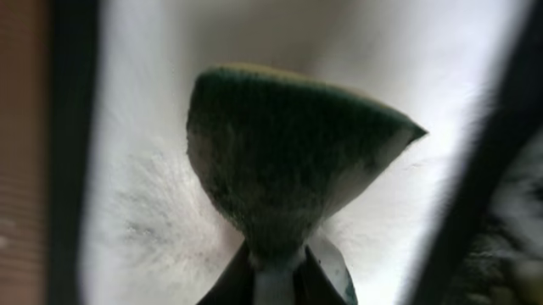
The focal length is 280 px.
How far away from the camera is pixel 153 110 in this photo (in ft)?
0.435

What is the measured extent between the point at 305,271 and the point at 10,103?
159mm

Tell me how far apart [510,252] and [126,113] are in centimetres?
24.4

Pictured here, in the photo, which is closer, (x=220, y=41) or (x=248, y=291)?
(x=248, y=291)

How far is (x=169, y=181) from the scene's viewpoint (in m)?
0.142

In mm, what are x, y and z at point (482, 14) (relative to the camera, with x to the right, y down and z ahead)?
(99, -66, 130)

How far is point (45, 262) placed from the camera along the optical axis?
0.154m

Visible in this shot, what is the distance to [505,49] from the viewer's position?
0.440 ft

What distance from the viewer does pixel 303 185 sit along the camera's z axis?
0.071m

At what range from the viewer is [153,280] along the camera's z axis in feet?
0.507

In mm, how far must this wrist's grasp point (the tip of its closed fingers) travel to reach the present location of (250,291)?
26

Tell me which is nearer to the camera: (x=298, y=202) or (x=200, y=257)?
(x=298, y=202)

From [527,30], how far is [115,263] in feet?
0.801

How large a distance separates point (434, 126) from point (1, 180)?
22.6 centimetres

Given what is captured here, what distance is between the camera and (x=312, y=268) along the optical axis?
6.9cm

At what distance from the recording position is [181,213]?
0.481 feet

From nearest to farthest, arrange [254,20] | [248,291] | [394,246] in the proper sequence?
1. [248,291]
2. [254,20]
3. [394,246]

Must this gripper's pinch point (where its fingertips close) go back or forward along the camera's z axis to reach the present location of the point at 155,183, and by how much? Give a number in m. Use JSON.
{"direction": "forward", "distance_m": 0.046}

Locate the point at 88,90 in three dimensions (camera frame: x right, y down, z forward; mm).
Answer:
(-88, -30, 129)

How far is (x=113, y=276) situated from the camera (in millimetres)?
153

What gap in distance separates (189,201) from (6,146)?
9.5 cm

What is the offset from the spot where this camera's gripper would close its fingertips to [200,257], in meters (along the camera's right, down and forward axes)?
(-0.040, 0.025, 0.058)

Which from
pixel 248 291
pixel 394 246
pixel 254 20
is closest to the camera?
pixel 248 291

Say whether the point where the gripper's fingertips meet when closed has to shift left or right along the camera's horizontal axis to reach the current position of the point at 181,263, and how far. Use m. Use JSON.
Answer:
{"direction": "left", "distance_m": 0.051}

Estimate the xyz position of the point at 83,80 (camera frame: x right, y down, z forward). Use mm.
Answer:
(-89, -34, 128)

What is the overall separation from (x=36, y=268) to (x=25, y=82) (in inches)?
4.07

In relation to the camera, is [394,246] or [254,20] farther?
[394,246]
